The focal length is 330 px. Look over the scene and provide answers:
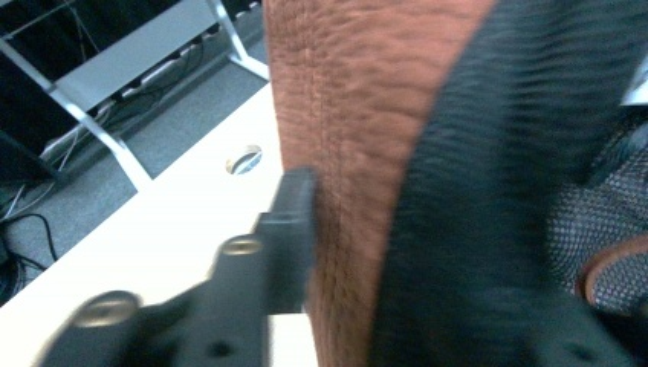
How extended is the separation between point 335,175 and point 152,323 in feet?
0.173

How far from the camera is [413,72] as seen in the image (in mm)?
65

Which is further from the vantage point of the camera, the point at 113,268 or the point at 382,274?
the point at 113,268

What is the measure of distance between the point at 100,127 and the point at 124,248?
1.341 m

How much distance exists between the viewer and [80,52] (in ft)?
4.706

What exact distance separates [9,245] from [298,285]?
1.832 m

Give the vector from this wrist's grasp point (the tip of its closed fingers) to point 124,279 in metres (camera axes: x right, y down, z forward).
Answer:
(-0.216, 0.091, 0.228)

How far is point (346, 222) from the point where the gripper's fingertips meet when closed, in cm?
3.0

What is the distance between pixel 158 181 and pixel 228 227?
0.465ft

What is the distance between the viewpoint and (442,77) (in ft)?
0.204

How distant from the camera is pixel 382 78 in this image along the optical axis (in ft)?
0.227

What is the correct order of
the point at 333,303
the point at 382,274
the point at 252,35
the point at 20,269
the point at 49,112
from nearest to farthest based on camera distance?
the point at 382,274, the point at 333,303, the point at 20,269, the point at 49,112, the point at 252,35

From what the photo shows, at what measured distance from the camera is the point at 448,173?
6.2 centimetres

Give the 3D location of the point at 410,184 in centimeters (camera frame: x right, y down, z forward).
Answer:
(1.7, 0.0, 6.5)

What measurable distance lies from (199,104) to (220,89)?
130 millimetres

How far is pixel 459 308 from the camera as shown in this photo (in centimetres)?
6.1

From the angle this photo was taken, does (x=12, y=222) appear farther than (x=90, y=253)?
Yes

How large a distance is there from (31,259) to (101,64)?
0.819 m

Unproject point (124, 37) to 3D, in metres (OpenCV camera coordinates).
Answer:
(-0.853, -0.626, 1.406)

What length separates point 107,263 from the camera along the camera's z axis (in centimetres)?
35.9

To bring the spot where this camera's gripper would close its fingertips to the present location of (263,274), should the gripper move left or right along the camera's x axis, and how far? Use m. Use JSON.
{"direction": "left", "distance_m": 0.021}

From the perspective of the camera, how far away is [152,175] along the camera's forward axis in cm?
139.5

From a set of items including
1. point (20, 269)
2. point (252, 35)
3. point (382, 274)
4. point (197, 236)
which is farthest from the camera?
point (252, 35)

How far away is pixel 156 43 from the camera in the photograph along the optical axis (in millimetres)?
1461

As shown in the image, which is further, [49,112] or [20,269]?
[49,112]

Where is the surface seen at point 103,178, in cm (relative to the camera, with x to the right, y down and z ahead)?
(-98.7, -2.6, 147.2)

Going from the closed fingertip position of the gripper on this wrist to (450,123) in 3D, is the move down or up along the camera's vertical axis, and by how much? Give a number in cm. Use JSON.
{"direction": "up", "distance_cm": 1.9}
